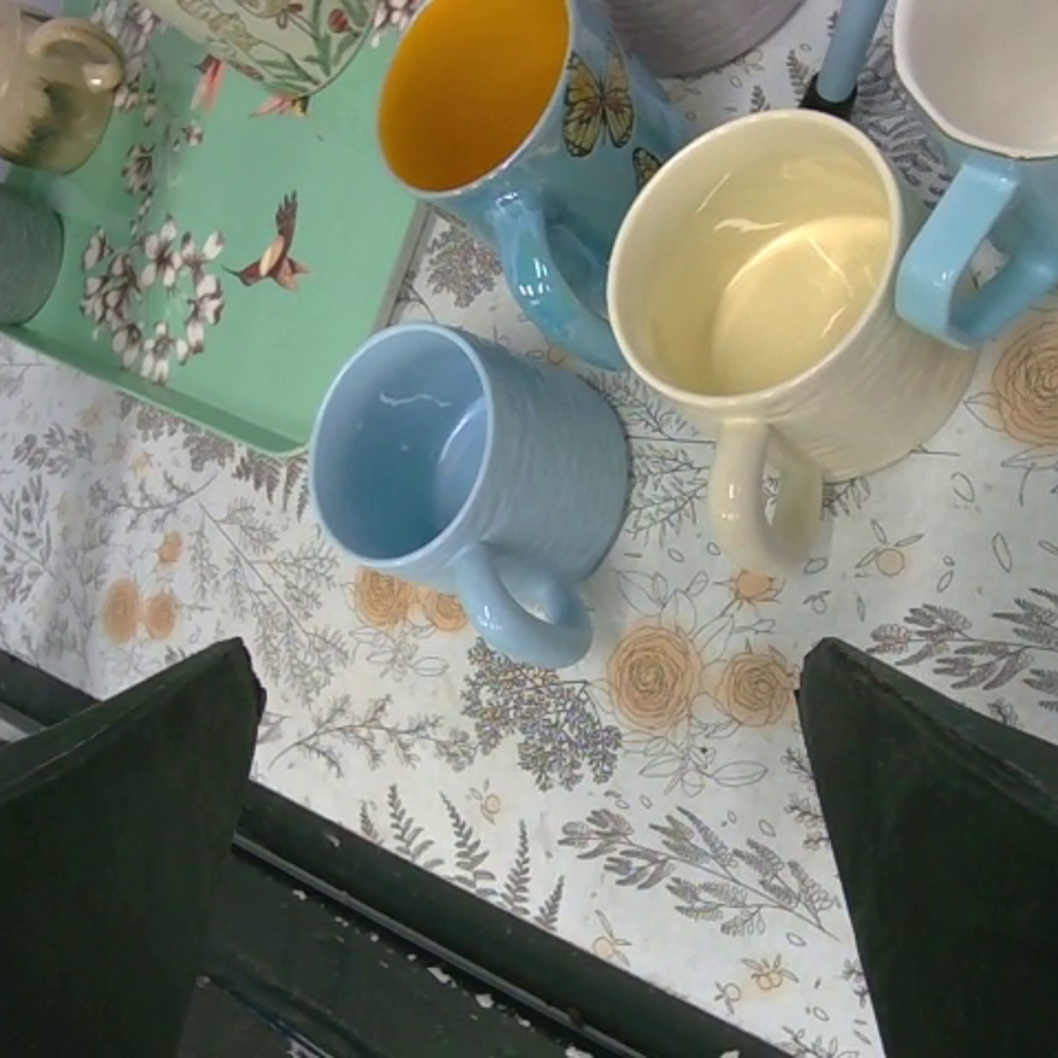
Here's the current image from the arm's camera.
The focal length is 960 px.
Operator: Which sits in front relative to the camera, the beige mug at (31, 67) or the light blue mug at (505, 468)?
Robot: the light blue mug
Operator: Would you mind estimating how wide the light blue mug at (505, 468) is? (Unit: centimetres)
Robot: 9cm
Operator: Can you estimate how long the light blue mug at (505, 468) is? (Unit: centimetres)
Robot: 12cm
